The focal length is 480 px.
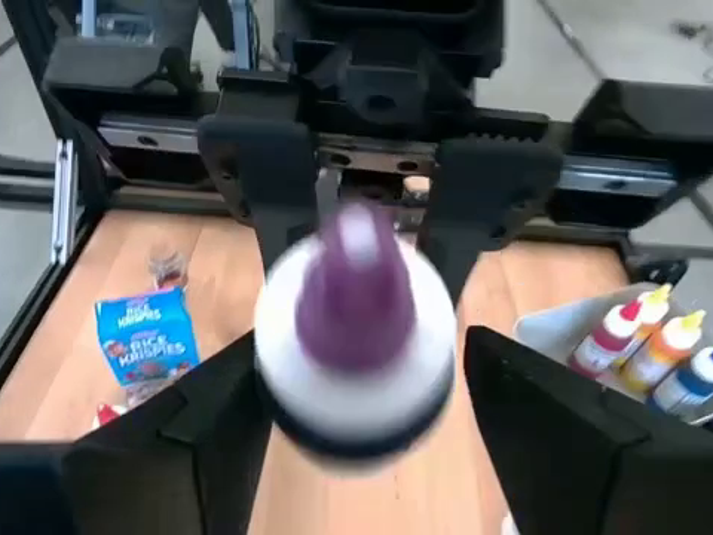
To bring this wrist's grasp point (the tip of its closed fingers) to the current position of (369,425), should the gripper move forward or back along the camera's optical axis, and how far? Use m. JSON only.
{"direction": "back", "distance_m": 0.030}

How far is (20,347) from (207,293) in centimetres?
20.6

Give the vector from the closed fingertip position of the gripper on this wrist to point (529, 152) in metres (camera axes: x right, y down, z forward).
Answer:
(0.037, -0.046, 0.009)

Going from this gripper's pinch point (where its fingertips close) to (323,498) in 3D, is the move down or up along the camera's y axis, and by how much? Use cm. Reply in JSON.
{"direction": "down", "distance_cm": 18.7}

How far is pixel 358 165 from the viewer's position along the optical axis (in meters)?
0.150

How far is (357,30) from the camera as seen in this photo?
126mm

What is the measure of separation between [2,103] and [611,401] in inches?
120.71

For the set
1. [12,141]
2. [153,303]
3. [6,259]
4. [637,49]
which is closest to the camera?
[153,303]

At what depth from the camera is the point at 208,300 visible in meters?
0.565

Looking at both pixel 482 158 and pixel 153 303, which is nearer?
pixel 482 158

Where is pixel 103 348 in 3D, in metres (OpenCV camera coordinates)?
(-0.211, 0.067, 0.390)

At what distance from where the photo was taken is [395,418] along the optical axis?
0.080m

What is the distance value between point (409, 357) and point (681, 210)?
261.8cm

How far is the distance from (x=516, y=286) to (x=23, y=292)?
1632 mm

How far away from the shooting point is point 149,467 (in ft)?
0.154

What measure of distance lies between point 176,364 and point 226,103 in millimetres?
364

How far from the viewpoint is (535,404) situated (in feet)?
0.257

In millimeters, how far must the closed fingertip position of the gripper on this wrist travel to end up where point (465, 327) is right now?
478

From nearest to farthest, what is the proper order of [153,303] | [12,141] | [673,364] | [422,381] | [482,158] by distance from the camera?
[422,381]
[482,158]
[153,303]
[673,364]
[12,141]

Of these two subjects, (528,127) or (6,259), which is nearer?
(528,127)

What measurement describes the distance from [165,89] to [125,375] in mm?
360

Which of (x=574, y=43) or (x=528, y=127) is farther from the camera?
(x=574, y=43)

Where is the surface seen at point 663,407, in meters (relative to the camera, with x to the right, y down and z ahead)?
(0.303, 0.139, 0.490)

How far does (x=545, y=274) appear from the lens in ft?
2.108

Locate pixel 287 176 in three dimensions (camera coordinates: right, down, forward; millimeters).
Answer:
(-18, -24, 126)

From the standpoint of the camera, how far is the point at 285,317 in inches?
3.18

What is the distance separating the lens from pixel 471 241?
13.2cm
